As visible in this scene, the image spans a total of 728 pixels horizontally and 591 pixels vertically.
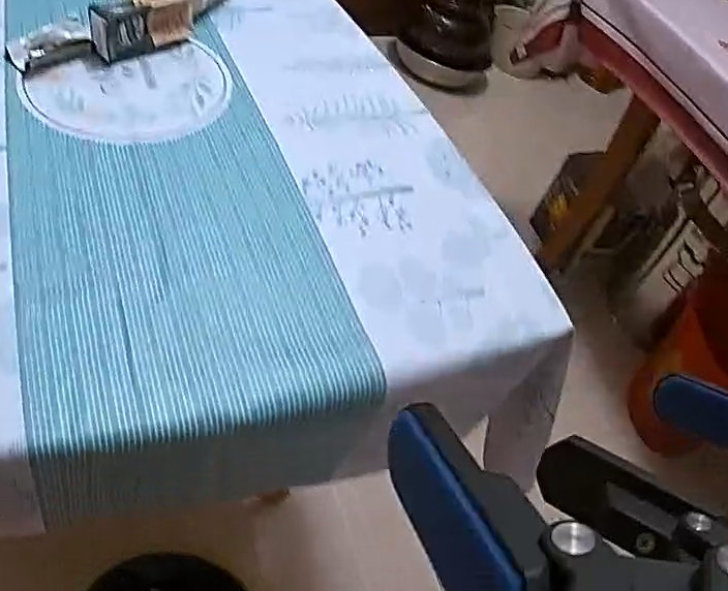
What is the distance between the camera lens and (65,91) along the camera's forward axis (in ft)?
1.725

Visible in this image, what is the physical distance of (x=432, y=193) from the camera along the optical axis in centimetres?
58.9

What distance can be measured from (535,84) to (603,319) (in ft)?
3.822

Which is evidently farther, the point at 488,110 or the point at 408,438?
the point at 488,110

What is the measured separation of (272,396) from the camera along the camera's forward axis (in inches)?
16.06

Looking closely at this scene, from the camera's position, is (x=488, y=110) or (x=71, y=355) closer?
(x=71, y=355)

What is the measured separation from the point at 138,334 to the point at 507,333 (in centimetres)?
28.7

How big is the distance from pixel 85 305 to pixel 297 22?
48.0 cm

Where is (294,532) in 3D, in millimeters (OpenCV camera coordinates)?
(-98, 404, 1034)

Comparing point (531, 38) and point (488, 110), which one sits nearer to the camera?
point (531, 38)

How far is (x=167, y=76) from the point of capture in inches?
22.87

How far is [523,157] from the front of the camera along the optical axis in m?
2.024

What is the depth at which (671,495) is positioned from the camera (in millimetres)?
140

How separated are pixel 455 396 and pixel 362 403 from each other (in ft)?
0.329

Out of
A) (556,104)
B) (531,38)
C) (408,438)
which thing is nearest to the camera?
(408,438)

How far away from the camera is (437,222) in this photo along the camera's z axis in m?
0.564

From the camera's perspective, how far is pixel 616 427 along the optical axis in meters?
1.424

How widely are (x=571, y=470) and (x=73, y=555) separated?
0.949 metres

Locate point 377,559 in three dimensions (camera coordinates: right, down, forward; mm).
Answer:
(49, 457, 1053)

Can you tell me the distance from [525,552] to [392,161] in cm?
53.7

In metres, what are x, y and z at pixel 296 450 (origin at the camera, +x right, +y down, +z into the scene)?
(-0.045, 0.113, 0.454)

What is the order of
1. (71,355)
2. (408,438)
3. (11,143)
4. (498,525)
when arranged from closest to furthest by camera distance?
(498,525) < (408,438) < (71,355) < (11,143)

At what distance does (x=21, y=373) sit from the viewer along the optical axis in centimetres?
35.5
